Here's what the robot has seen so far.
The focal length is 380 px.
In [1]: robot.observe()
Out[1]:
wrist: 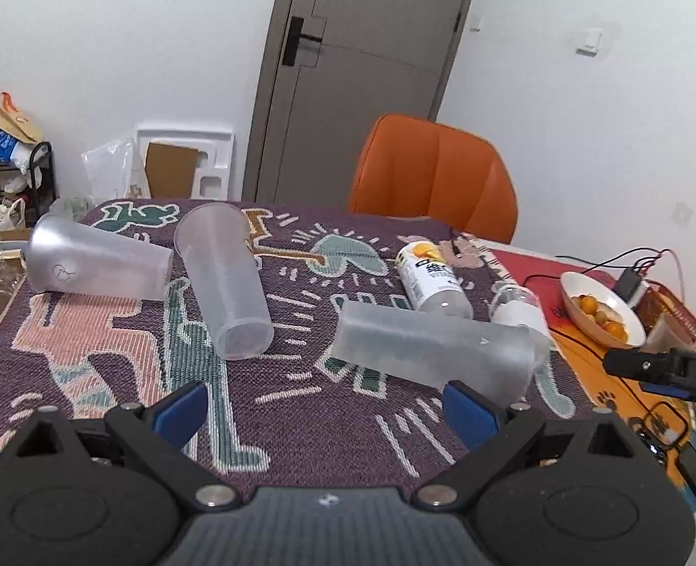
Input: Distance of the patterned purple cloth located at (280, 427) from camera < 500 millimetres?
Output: Yes
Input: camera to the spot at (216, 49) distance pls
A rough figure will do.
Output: Approx. 1333 millimetres
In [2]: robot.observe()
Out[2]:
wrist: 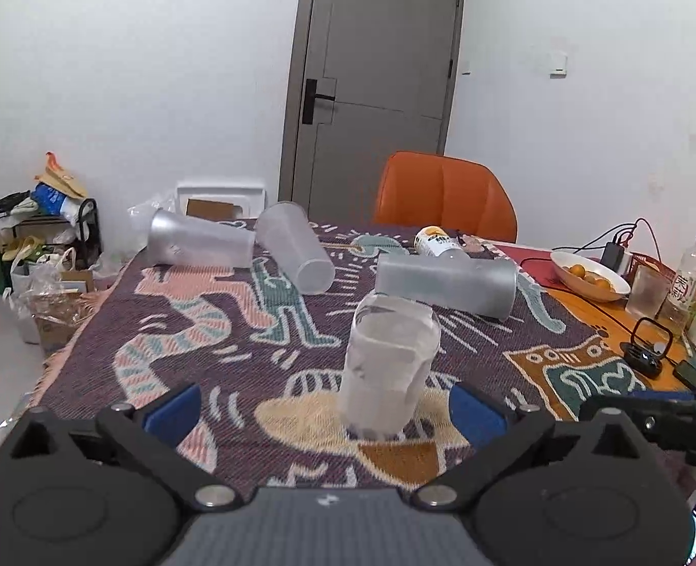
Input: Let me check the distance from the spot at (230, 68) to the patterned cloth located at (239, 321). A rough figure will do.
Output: Approx. 1645 millimetres
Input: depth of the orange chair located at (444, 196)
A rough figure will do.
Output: Approx. 1108 millimetres
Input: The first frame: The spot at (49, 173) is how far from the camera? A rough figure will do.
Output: Approx. 1327 millimetres
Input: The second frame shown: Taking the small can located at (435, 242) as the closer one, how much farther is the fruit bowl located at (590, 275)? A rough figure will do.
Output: Approx. 98 millimetres
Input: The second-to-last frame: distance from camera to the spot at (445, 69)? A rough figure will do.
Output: Approx. 1604 millimetres
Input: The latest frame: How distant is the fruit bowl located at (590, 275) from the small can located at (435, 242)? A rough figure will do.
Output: Approx. 397 millimetres
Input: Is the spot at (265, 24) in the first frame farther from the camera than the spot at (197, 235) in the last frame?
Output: Yes
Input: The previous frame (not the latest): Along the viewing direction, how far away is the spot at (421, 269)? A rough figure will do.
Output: Approx. 436 millimetres
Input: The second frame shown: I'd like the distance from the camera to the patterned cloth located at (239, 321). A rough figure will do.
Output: Approx. 412 millimetres
